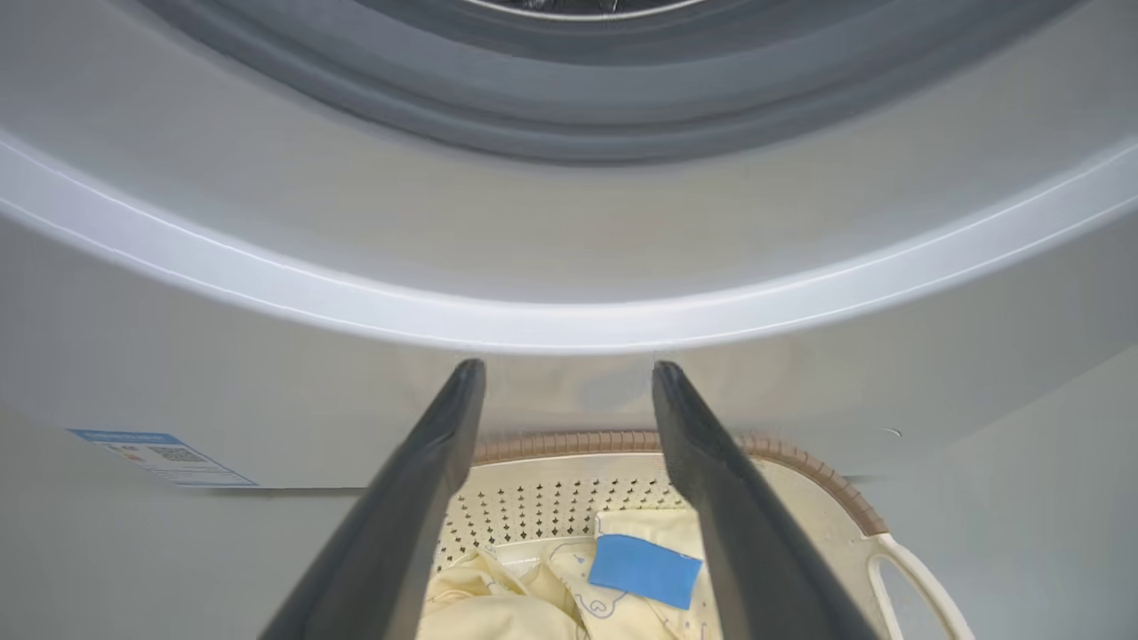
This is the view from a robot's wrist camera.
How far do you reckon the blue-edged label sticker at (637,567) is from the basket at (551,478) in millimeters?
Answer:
78
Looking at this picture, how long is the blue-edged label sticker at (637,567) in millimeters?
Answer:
61
